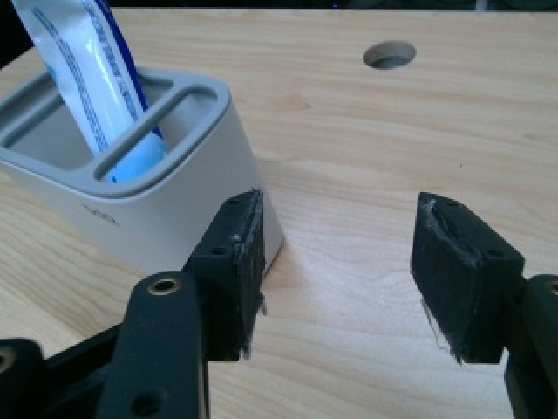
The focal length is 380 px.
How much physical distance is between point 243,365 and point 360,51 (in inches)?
12.09

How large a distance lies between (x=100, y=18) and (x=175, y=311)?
0.18 metres

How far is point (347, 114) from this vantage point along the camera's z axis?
1.038ft

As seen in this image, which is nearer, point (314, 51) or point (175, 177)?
point (175, 177)

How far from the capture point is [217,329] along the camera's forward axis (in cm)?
7.8

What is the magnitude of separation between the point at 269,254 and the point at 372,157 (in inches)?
4.31

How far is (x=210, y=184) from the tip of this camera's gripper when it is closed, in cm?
7.8

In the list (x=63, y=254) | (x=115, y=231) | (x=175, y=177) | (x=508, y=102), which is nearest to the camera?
(x=175, y=177)

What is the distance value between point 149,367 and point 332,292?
0.18 metres

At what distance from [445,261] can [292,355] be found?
14.5 centimetres

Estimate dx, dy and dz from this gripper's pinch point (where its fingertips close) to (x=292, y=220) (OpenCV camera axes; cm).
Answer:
(-0.8, 0.1, 15.2)

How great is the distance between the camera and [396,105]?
0.31 meters

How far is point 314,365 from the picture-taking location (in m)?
0.20

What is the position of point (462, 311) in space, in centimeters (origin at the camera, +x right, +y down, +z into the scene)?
(3.8, 2.1, 7.5)

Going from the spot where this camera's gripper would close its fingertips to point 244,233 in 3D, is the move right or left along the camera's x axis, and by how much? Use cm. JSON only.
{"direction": "left", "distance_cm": 2.5}

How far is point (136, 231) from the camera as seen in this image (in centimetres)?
16.8

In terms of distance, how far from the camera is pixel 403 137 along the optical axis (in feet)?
0.93

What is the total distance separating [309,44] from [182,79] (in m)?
0.25

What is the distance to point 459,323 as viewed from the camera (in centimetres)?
7.7

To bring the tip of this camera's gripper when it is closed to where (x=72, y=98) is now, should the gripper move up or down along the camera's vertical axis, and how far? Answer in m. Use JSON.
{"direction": "up", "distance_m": 0.064}

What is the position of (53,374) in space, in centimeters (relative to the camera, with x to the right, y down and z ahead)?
(-3.7, 2.7, 6.5)

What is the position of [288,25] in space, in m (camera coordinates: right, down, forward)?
(0.012, -0.213, 0.437)

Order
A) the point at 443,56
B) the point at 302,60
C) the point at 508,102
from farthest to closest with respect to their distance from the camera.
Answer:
the point at 302,60 → the point at 443,56 → the point at 508,102

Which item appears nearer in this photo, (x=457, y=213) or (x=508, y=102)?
(x=457, y=213)

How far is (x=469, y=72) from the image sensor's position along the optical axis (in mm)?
310

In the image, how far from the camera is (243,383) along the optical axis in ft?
0.67

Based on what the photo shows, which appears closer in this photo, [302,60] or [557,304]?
[557,304]
